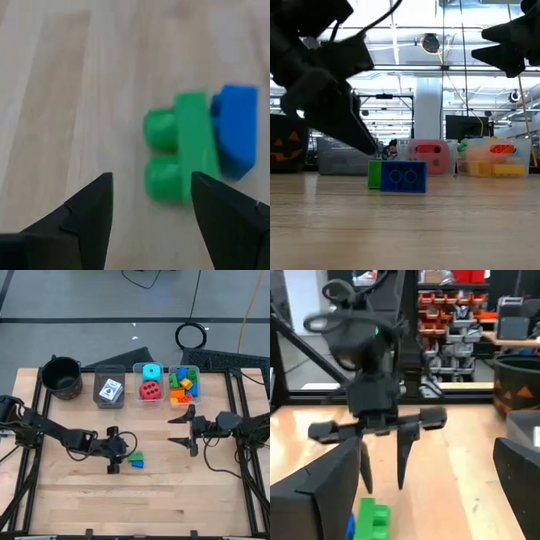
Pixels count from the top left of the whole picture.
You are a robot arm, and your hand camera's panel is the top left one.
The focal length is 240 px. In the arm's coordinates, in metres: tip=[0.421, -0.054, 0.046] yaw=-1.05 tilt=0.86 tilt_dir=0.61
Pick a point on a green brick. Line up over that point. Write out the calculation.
Green brick: at (181, 146)
Where the gripper would land: (152, 199)
Error right in the image ≈ 0.017 m
Error up in the image ≈ 0.024 m
Image right, in the arm's axes = (cos(yaw), sin(yaw)) = (cos(-1.05), sin(-1.05)) = (0.498, -0.867)
Image up, in the arm's axes = (-sin(yaw), cos(yaw)) = (0.867, 0.498)
Move = error right × image right + error up × image up = 0.017 × (0.498, -0.867) + 0.024 × (0.867, 0.498) = (0.029, -0.003) m
Goal = tip + move = (0.421, -0.054) + (0.029, -0.003) = (0.450, -0.057) m
Length of the move = √(0.029² + (-0.003)²) = 0.029 m
Lined up before the move (within 0.02 m)? 0.029 ≥ 0.02, so no
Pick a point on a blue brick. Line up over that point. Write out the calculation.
Blue brick: at (237, 128)
Where the gripper would land: (152, 199)
Error right in the image ≈ 0.048 m
Error up in the image ≈ 0.031 m
Image right, in the arm's axes = (cos(yaw), sin(yaw)) = (cos(-1.05), sin(-1.05)) = (0.498, -0.867)
Image up, in the arm's axes = (-sin(yaw), cos(yaw)) = (0.867, 0.498)
Move = error right × image right + error up × image up = 0.048 × (0.498, -0.867) + 0.031 × (0.867, 0.498) = (0.051, -0.026) m
Goal = tip + move = (0.421, -0.054) + (0.051, -0.026) = (0.472, -0.080) m
Length of the move = √(0.051² + (-0.026)²) = 0.057 m
Lined up before the move (within 0.02 m)? 0.057 ≥ 0.02, so no
